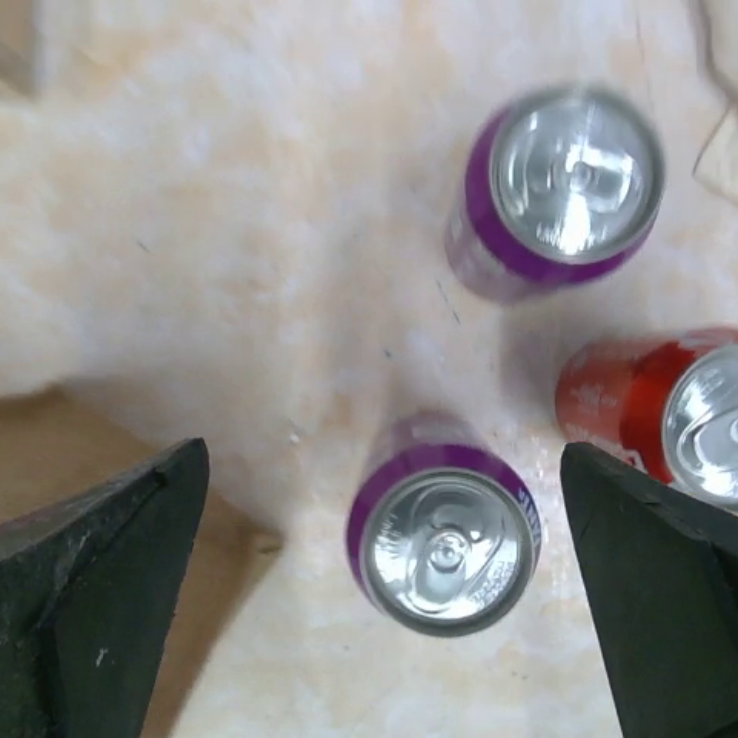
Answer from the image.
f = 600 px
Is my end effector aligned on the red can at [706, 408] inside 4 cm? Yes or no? No.
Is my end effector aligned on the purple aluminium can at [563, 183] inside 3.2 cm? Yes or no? No.
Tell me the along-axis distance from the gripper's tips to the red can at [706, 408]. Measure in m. 0.030 m.
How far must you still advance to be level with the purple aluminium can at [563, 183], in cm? 8.1 cm.
